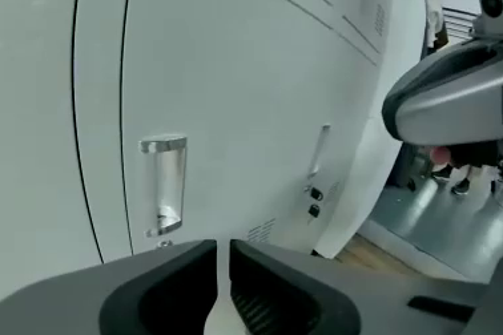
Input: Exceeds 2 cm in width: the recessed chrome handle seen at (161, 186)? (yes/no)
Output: yes
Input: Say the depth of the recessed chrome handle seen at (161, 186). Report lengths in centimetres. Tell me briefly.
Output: Looking through the camera, the recessed chrome handle seen at (161, 186) is about 19.0 cm away.
